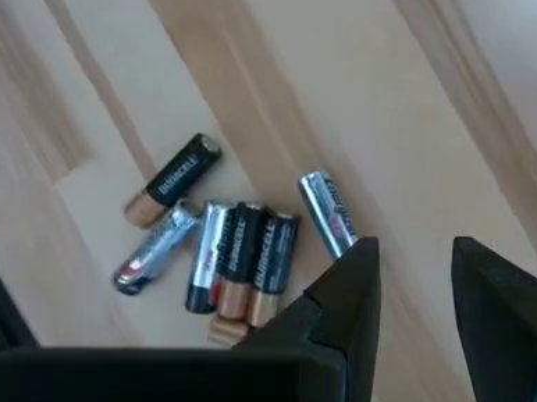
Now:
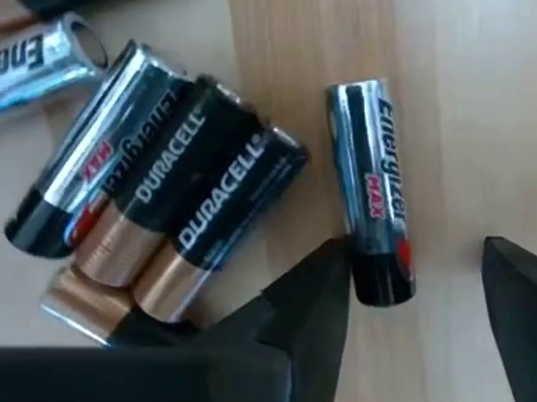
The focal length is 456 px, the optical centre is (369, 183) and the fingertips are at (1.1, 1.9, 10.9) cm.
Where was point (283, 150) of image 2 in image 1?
[284, 222]
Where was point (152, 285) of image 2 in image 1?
[253, 311]
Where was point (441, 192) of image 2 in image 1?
[381, 212]
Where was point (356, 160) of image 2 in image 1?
[322, 212]
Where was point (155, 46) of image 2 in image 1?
[215, 198]
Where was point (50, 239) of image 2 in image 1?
[203, 303]
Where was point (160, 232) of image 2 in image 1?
[246, 283]
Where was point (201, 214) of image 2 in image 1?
[260, 267]
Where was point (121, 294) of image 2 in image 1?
[241, 321]
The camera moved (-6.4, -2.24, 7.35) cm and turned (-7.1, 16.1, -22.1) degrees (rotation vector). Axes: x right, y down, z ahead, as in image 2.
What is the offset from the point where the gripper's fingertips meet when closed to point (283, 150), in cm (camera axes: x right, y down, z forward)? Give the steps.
In image 1: (284, 222)
Lens distortion: small
Without the rotation = (284, 222) rotated by (7.1, -16.1, 22.1) degrees = (145, 103)
Shift in x = 145 - 283 = -138 px
Pixels from centre = 145 - 369 = -224 px
Depth = (focal length * move right - pixels from centre * move ahead) / shift = (456 * (-6.4) - (-224) * 7.35) / (-138) = (-2918.4 - (-1646.4)) / (-138) = -1272 / (-138) = 9.2 cm
Right of the camera = (x - centre x) * depth / focal length = (283 - 369) * 9.2 / 456 = -1.7 cm
Down from the camera = (y - centre y) * depth / focal length = (150 - 183) * 9.2 / 456 = -0.7 cm
Offset = (right, down, depth) - fingertips = (-1.7, -0.7, 9.2) - (1.1, 1.9, 10.9) = (-2.8, -2.6, -1.7) cm
Is that point where the fingertips would close? no
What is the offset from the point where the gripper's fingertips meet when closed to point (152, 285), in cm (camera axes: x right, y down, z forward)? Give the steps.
In image 1: (253, 311)
Lens distortion: small
Without the rotation = (253, 311) rotated by (7.1, -16.1, 22.1) degrees = (74, 181)
Shift in y = 181 - 285 = -104 px
Pixels from centre = 181 - 183 = -2 px
Depth = (focal length * move down - pixels from centre * move ahead) / shift = (456 * (-2.24) - (-2) * 7.35) / (-104) = (-1021.44 - (-14.7)) / (-104) = -1006.74 / (-104) = 9.7 cm
Right of the camera = (x - centre x) * depth / focal length = (152 - 369) * 9.7 / 456 = -4.6 cm
Down from the camera = (y - centre y) * depth / focal length = (285 - 183) * 9.7 / 456 = 2.2 cm
Offset = (right, down, depth) - fingertips = (-4.6, 2.2, 9.7) - (1.1, 1.9, 10.9) = (-5.7, 0.3, -1.2) cm
Is that point where the fingertips would close? no
